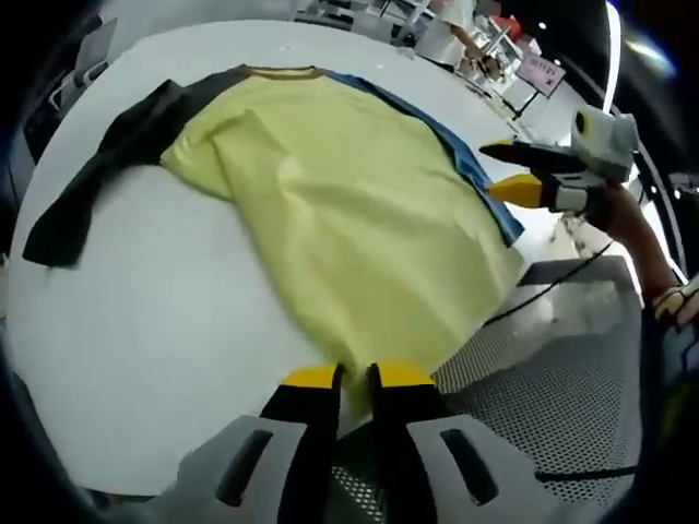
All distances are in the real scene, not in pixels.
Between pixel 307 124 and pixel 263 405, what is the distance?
0.795ft

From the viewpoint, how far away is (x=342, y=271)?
0.15 metres

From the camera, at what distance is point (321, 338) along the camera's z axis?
0.419 ft

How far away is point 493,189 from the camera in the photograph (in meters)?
0.16

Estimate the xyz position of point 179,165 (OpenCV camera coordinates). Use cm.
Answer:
(-13.7, -7.5, 13.1)

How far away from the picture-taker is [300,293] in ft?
0.44

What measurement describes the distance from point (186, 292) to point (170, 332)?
0.03m

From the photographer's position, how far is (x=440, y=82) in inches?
25.76

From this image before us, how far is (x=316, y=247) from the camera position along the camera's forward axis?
0.15 meters

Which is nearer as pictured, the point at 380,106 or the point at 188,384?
the point at 188,384

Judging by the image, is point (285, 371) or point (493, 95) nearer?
point (285, 371)

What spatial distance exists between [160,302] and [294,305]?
0.278ft

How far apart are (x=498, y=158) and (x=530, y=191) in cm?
12.3

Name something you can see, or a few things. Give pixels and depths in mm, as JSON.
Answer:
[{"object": "shirt", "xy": [350, 206], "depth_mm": 176}]

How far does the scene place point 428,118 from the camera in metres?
0.33

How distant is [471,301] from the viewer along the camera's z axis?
0.610 ft

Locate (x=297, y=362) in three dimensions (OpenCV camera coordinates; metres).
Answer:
(-0.032, 0.057, 0.118)

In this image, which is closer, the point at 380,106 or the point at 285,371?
the point at 285,371
